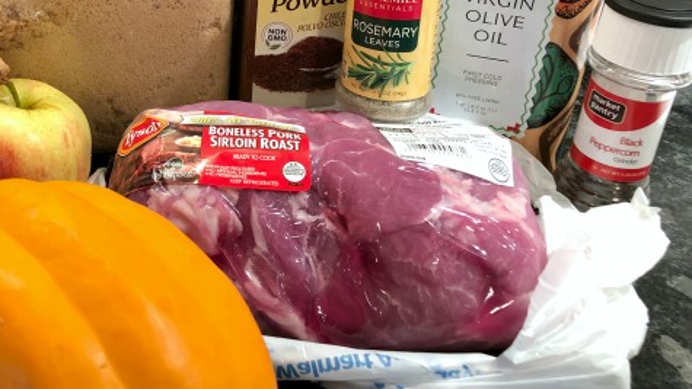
> Check if the yellow acorn squash at (57, 322) is closer to camera than the plastic wrapped meat at (346, 229).
[A] No [B] Yes
B
> how much further is the surface at (305, 63) than the surface at (292, 220) from the cam
[A] 7.1 cm [B] 4.8 cm [C] 16.1 cm [D] 10.7 cm
D
> In this picture, how far from the camera is the surface at (341, 144)?
[A] 27.7 cm [B] 13.4 cm [C] 57.2 cm [D] 6.5 cm
C
